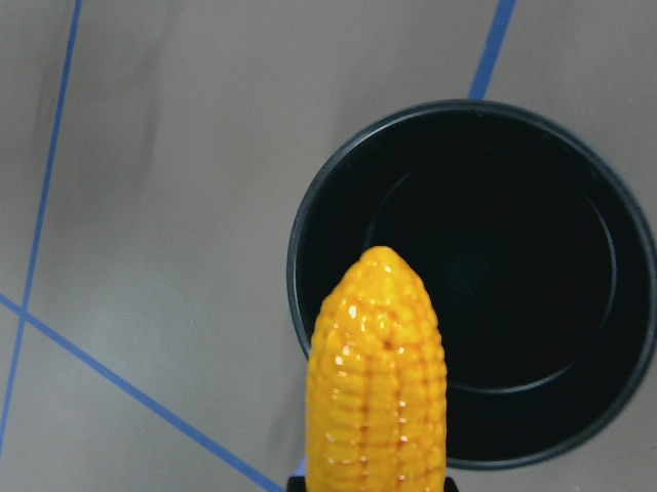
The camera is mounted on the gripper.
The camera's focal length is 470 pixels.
Please tell me the depth of pixel (69, 98) as seen from the camera. Give it in m. 0.473
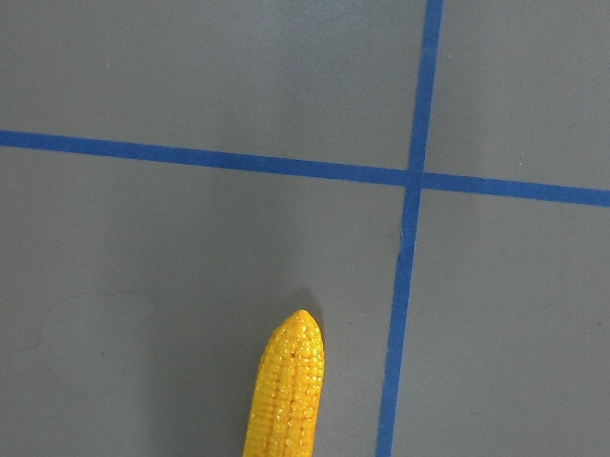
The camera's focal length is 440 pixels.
Please tell me the depth of pixel (100, 34) as seen from the camera. Give it in m. 0.274
